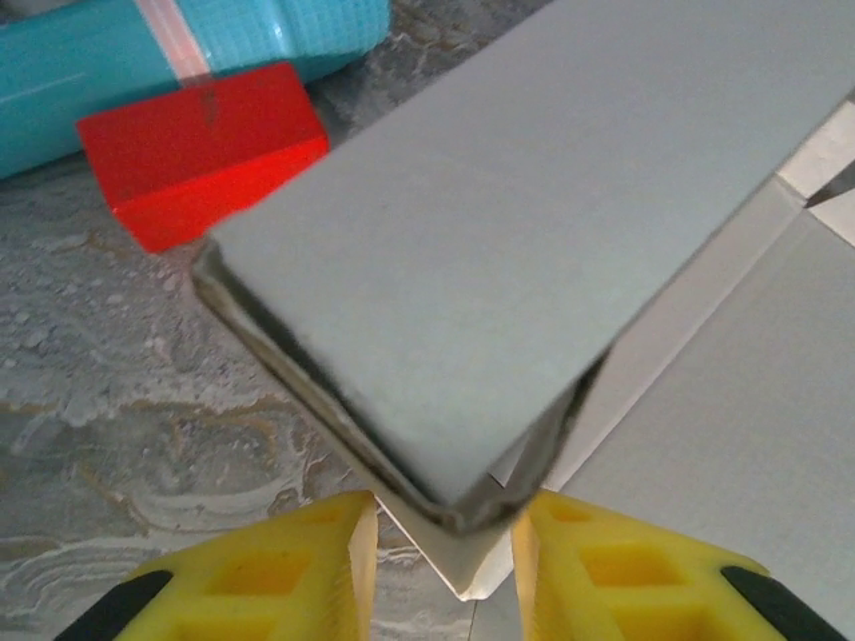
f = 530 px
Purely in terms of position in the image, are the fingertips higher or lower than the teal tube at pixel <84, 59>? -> Lower
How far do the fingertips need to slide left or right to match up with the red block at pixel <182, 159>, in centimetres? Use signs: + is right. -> -6.9
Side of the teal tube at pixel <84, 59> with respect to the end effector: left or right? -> left
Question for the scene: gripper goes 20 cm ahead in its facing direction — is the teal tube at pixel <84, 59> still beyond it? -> No
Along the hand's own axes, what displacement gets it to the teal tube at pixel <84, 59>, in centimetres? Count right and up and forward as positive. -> (-9.4, 7.5, 8.3)
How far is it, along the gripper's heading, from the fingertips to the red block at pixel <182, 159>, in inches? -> 2.9
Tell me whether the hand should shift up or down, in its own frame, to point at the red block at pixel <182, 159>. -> up
